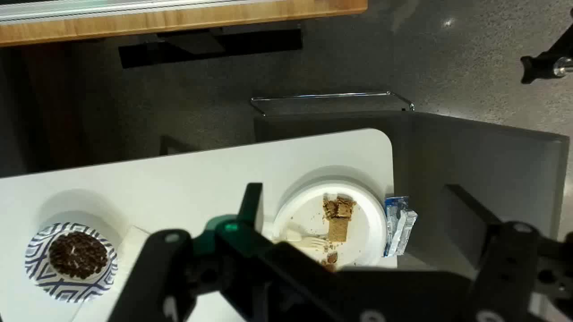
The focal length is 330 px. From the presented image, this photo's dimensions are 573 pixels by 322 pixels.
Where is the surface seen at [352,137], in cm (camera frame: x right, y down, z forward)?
(11.6, -4.5, 60.0)

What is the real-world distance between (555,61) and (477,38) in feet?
3.627

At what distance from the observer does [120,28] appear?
1.532 ft

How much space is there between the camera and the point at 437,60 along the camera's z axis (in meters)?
1.320

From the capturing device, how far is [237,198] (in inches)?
23.86

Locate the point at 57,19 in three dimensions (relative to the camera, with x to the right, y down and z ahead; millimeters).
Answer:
(-321, -199, 457)

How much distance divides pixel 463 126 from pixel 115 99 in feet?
3.902

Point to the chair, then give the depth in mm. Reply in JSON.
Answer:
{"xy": [506, 166], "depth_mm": 661}

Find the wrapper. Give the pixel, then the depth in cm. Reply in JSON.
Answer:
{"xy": [399, 226], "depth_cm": 60.2}

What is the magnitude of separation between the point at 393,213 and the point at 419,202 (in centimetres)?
34.2

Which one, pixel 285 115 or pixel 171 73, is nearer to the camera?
pixel 285 115

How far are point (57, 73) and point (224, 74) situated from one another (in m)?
0.547

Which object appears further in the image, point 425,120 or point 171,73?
point 171,73

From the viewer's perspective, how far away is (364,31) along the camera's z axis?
50.14 inches

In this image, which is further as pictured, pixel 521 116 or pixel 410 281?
pixel 521 116

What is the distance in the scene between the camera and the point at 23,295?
0.607m

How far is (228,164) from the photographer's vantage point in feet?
1.934

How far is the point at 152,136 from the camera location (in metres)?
1.317

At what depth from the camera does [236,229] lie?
4.46 inches

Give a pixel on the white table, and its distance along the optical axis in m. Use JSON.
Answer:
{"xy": [188, 188], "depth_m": 0.592}
